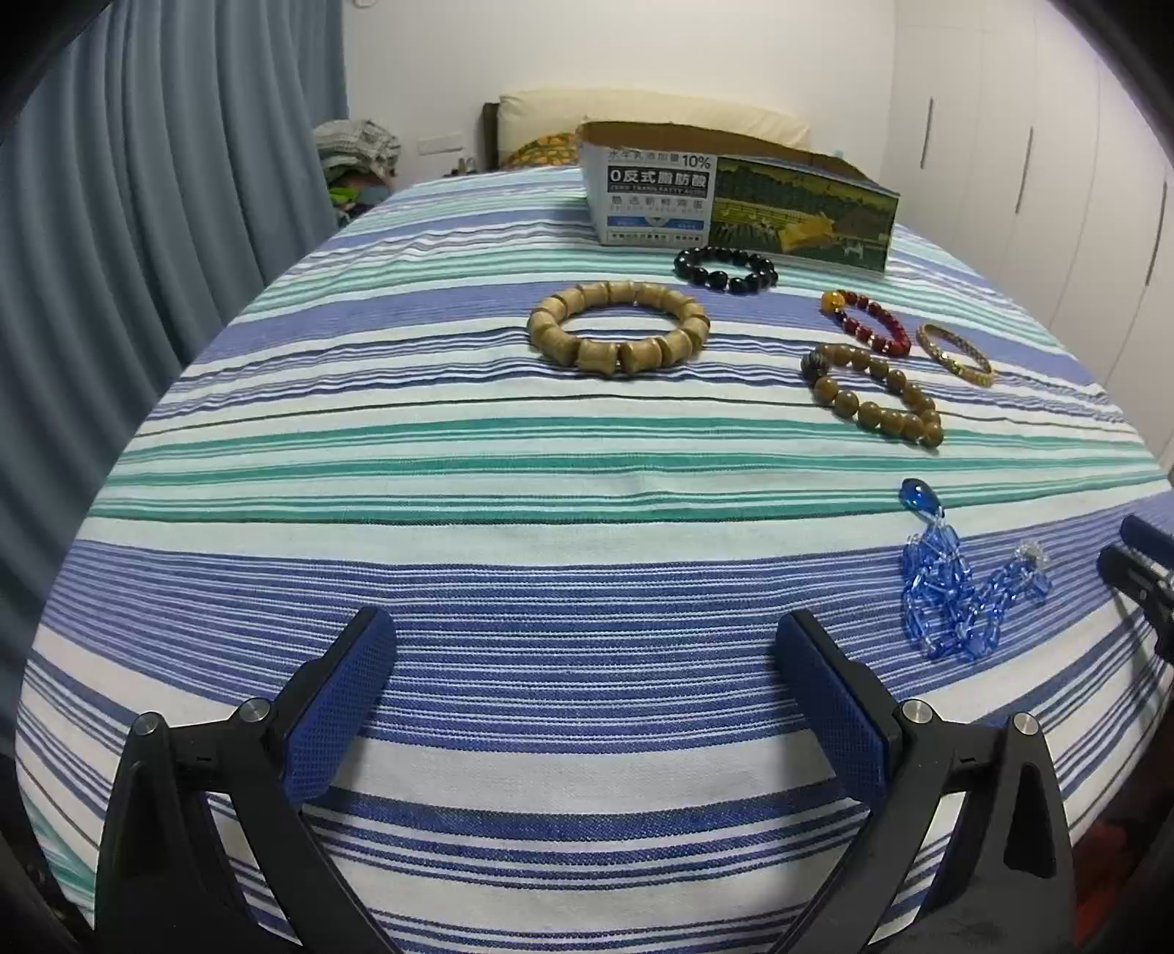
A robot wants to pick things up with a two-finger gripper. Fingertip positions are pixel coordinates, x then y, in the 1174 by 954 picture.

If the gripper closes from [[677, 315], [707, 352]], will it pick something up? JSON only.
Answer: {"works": false, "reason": "finger_hits_object"}

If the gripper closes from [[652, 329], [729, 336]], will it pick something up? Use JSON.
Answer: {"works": true}

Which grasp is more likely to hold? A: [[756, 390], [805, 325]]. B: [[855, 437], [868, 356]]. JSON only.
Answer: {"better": "B", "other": "misses"}

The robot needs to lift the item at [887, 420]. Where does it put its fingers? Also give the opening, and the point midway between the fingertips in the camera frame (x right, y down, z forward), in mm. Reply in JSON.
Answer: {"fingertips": [[872, 448], [892, 366]], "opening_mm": 87, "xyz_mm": [143, -40, 177]}

